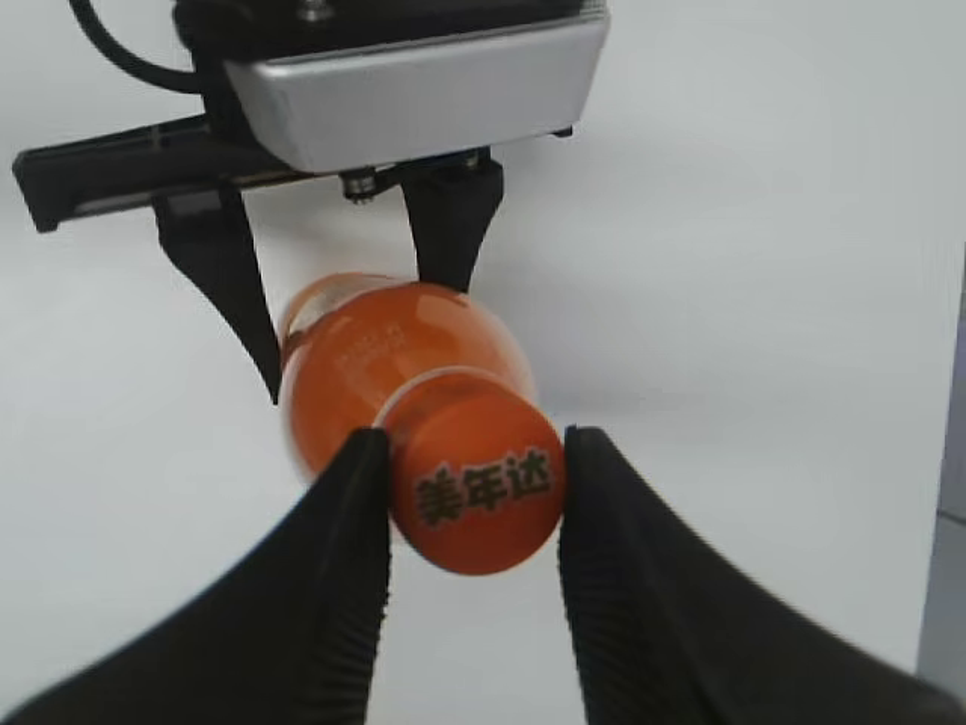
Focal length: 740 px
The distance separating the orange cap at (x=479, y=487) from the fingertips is 8 mm.
